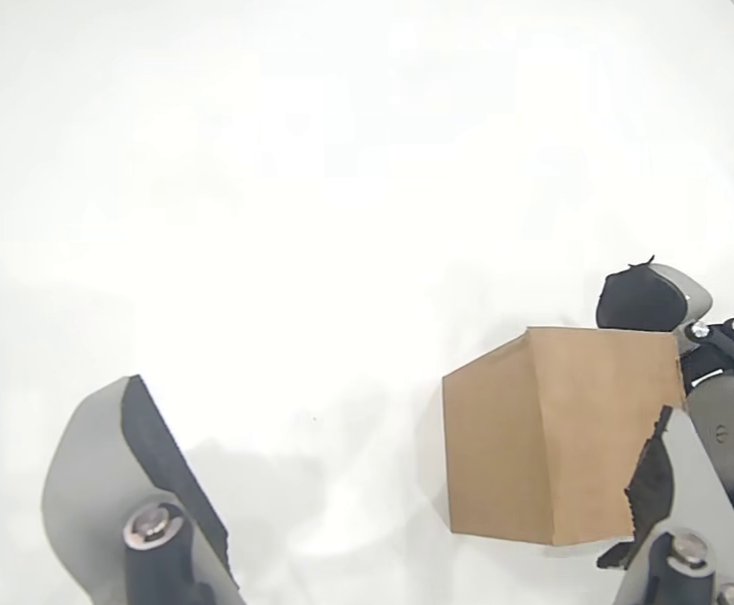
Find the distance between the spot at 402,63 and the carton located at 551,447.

10.0 inches.

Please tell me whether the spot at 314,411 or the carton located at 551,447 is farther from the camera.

The spot at 314,411.

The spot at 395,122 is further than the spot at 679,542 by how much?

8.9 inches.

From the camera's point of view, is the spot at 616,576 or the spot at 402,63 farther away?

The spot at 402,63.

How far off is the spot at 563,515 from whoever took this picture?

6.1 inches.

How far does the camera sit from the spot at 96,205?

9.0 inches.

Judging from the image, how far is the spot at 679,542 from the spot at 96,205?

9.7 inches.

